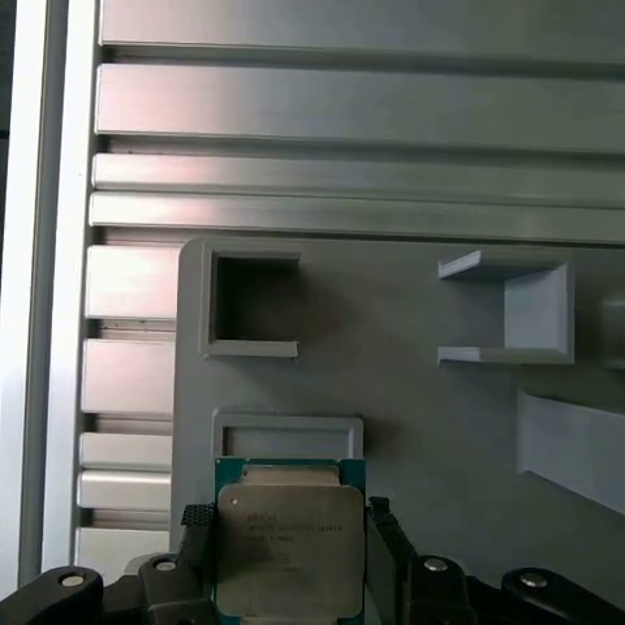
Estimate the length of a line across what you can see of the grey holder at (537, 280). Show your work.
Actual size ≈ 3.9 cm
Edge pixels: (505, 250), (505, 363)
Apparent size = 363 - 250 = 113 px
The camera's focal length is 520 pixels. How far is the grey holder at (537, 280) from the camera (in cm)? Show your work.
Distance from the camera = focal length · actual size / apparent size = 520 · 3.9 / 113 = 17.9 cm
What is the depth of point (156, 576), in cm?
11.0
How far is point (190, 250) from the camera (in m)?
0.22
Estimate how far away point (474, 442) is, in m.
0.21
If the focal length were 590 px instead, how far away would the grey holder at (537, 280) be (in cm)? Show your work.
Distance from the camera = focal length · actual size / apparent size = 590 · 3.9 / 113 = 20.4 cm
